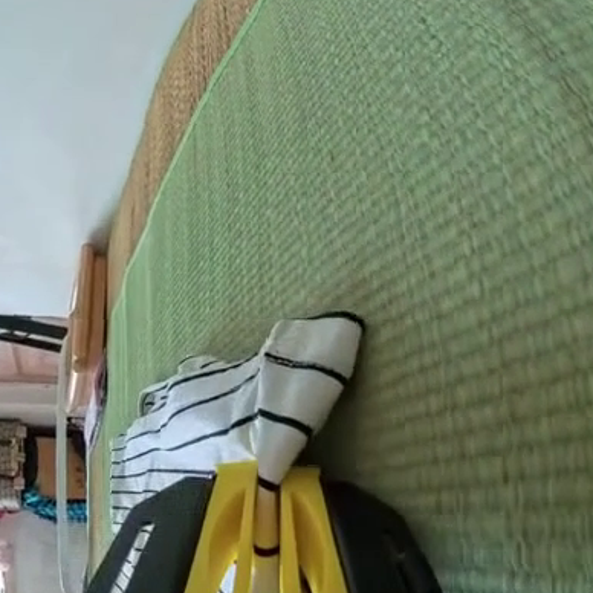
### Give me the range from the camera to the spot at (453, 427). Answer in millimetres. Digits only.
137

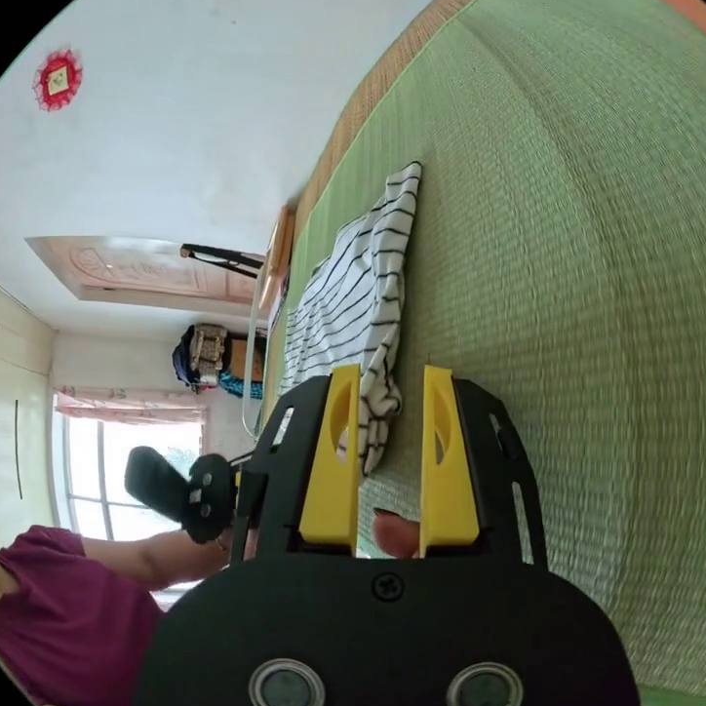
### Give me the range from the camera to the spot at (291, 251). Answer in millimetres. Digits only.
1116

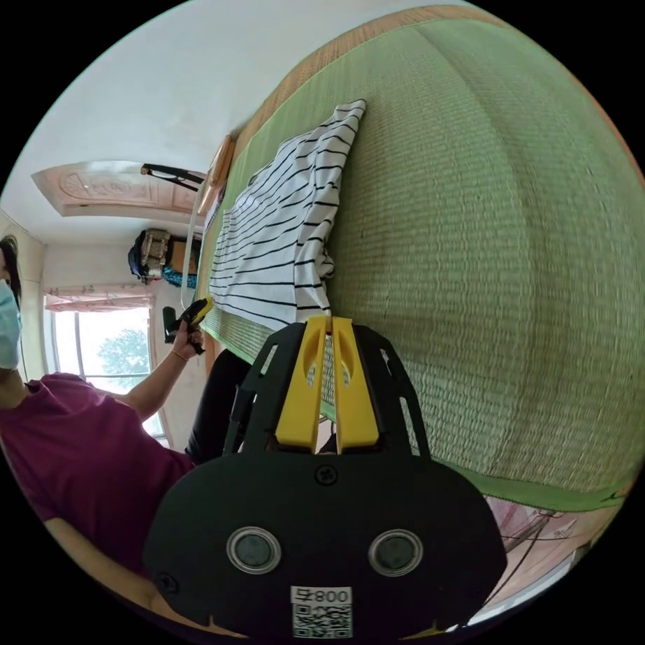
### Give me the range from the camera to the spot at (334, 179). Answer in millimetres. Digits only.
194

